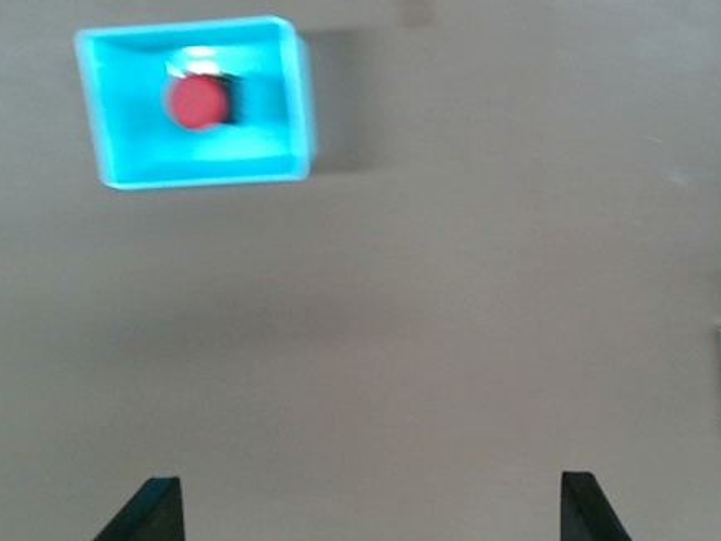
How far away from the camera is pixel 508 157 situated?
496 mm

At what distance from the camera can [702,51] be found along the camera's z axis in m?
0.46

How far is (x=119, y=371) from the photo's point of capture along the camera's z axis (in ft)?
1.95

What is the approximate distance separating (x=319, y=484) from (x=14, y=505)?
29.9cm

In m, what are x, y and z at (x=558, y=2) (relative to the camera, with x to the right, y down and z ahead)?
(0.148, -0.201, 0.459)

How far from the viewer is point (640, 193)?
0.49 m

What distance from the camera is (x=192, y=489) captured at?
618mm

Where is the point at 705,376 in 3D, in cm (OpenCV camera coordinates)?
(29.5, 9.2, 52.6)

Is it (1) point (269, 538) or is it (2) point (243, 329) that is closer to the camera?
(2) point (243, 329)

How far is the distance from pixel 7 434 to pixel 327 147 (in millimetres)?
407

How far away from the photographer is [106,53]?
46.2cm

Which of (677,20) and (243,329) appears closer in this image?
(677,20)

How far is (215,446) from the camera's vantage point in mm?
602

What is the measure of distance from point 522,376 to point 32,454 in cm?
46.0

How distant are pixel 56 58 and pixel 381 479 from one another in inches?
17.67

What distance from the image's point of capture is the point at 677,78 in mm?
463

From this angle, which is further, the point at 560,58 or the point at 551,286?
the point at 551,286

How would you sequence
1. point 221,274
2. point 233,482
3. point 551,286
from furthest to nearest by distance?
1. point 233,482
2. point 221,274
3. point 551,286

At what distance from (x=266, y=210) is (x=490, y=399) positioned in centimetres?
25.2

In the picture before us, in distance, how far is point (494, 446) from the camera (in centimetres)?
56.8

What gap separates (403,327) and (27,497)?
1.322ft

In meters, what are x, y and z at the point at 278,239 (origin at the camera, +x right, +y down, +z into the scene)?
(-0.068, -0.026, 0.539)

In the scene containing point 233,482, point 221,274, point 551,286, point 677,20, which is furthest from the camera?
point 233,482
